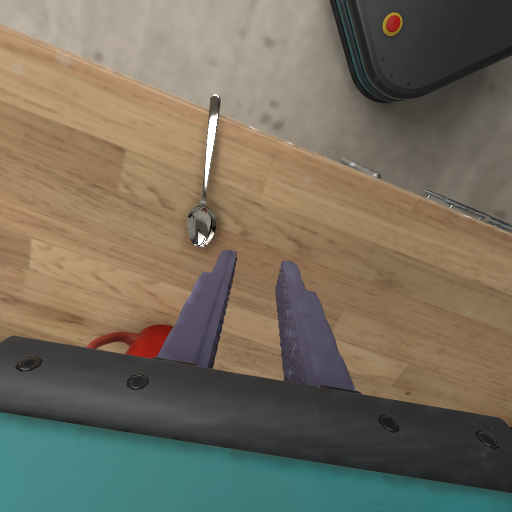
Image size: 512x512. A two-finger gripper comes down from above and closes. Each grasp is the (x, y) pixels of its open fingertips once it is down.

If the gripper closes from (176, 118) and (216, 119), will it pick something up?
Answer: No

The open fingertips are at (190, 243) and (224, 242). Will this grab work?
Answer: No

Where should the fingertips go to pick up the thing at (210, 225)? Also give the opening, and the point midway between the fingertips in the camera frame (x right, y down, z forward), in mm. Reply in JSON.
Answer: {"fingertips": [[191, 187], [222, 189]], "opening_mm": 29, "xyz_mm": [-47, -64, 286]}

